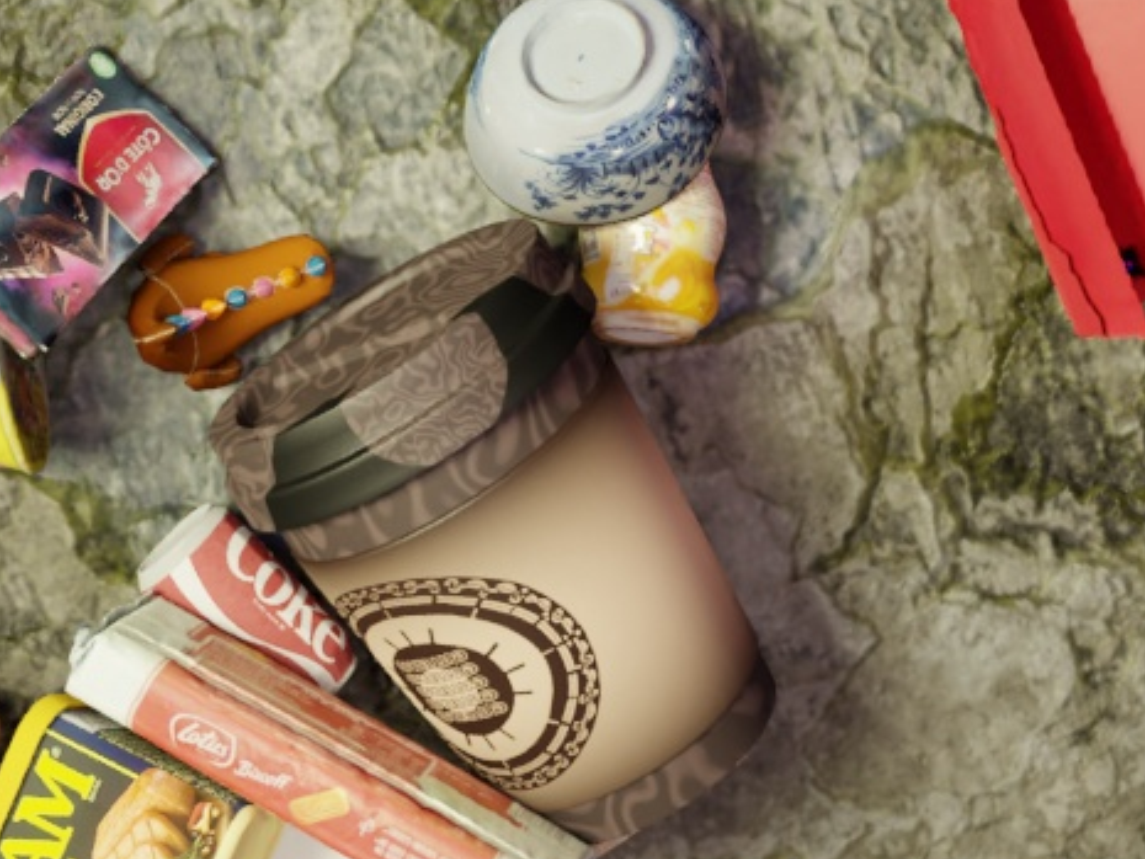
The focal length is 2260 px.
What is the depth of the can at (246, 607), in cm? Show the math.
Edges: (147, 554), (356, 662)
True span ≈ 10.4 cm
Span in the image = √((356 − 147)² + (662 − 554)²) = 235 px
Depth = focal length × true span / span in the image = 2260 × 10.4 / 235 = 100.0 cm
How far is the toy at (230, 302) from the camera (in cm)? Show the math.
Edges: (134, 292), (333, 292)
True span ≈ 8.4 cm
Span in the image = 333 − 134 = 199 px
Depth = focal length × true span / span in the image = 2260 × 8.4 / 199 = 95.4 cm
